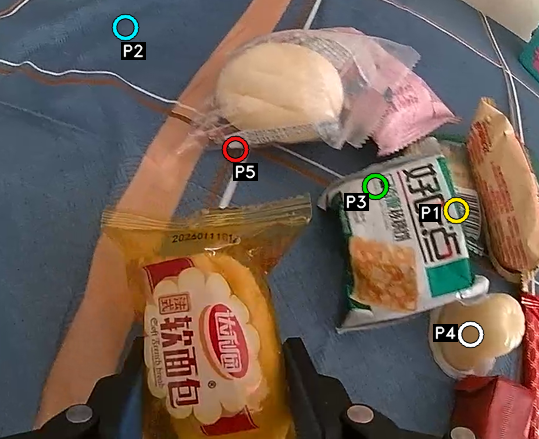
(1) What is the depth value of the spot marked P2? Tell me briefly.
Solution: 20 cm from the camera.
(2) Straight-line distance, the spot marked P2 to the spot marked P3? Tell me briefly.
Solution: Looks like 19 cm.
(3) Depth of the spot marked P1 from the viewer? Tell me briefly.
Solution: 13 cm from the camera.
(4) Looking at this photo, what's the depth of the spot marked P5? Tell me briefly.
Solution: Estimated at 18 cm.
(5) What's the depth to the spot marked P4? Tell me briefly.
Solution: Maybe 14 cm.
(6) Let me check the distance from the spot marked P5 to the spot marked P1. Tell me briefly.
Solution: Roughly 11 cm in a straight line.
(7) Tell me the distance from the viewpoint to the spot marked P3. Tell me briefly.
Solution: Looks like 15 cm.
